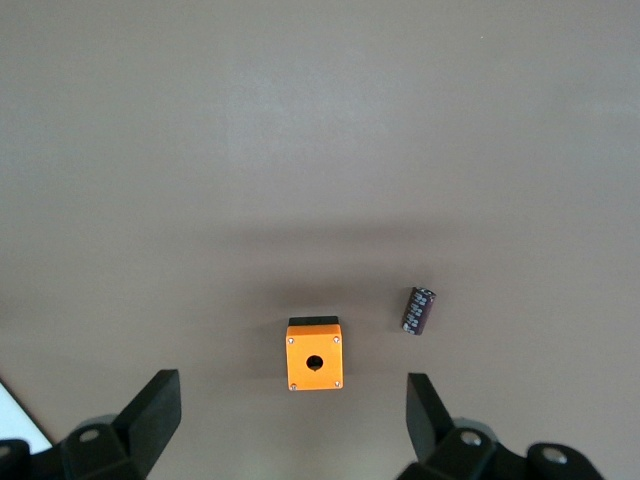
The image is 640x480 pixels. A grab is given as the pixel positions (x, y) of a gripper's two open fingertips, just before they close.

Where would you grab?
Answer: [[405, 335], [431, 281]]

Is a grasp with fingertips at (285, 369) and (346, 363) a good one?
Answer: Yes

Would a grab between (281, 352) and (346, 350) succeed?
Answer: Yes

